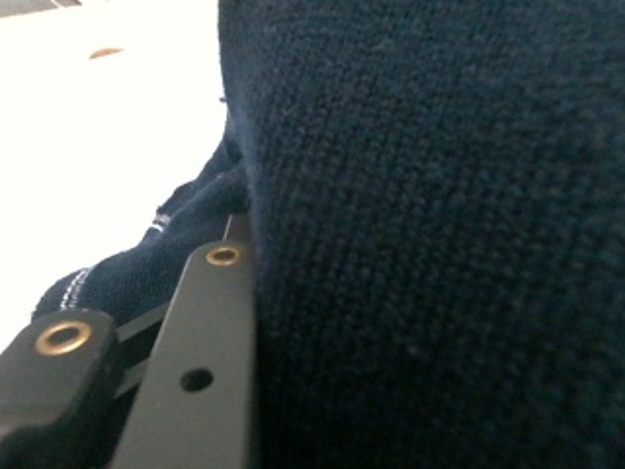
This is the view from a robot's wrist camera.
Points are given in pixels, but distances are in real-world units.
Give an estimate of the distance between point x=75, y=206 and point x=290, y=98. Tell me briefly.
=> 9.4 inches or so.
Give an estimate of the distance between point x=153, y=407 and point x=604, y=90. Tell me briefly.
=> 2.7 inches or so.
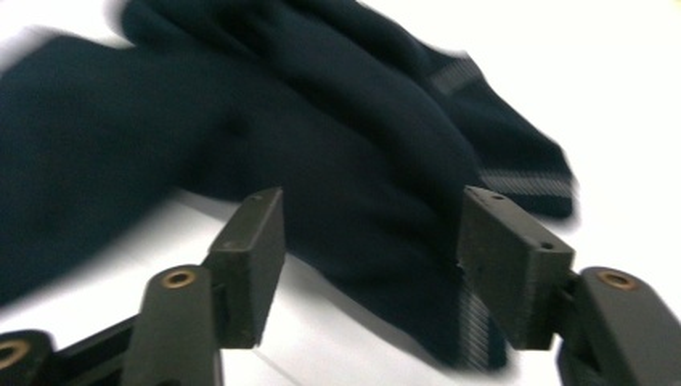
Give an estimate of the distance between point x=585, y=235 and point x=436, y=108. Tell me briefly.
=> 4.4 inches or so.
Give an estimate of the distance between point x=675, y=124 and point x=611, y=348. Tell me briefly.
=> 10.9 inches or so.
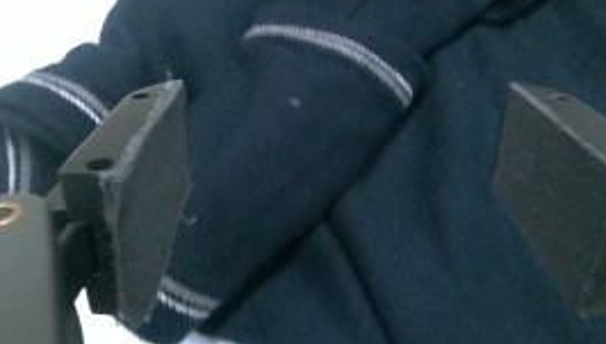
Give an estimate of the distance between point x=308, y=117 and point x=600, y=185. Tell me briefly.
=> 4.8 inches or so.
Give an estimate of the distance between point x=210, y=306 and point x=28, y=292. Tell me briefly.
=> 4.4 inches or so.
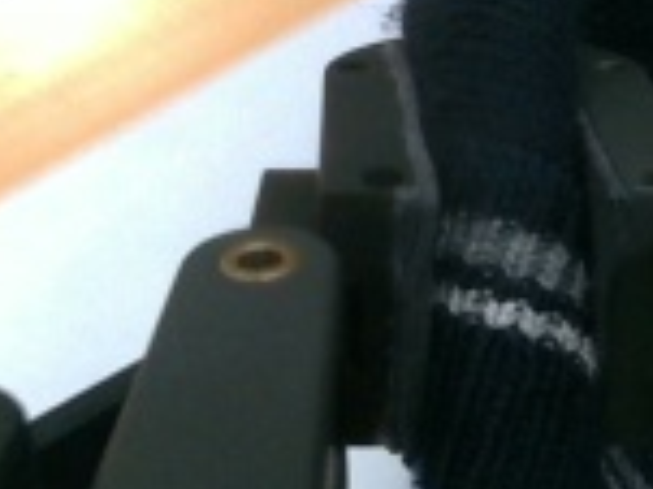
Give an estimate of the distance between point x=28, y=352 and point x=620, y=387. Tell me briefly.
=> 8.7 inches or so.
Give an estimate of the distance between point x=114, y=335 and point x=201, y=80. Tell me briefly.
=> 4.4 inches or so.
